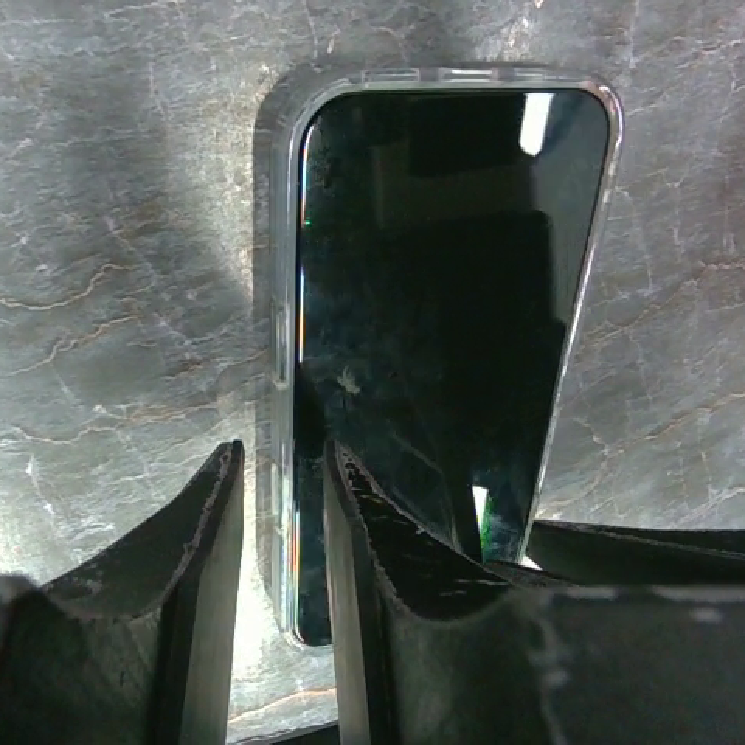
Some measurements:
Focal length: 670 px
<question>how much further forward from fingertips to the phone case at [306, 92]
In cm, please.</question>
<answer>approx. 4.2 cm</answer>
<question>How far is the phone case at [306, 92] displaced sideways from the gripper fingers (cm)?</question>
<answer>0.5 cm to the right</answer>
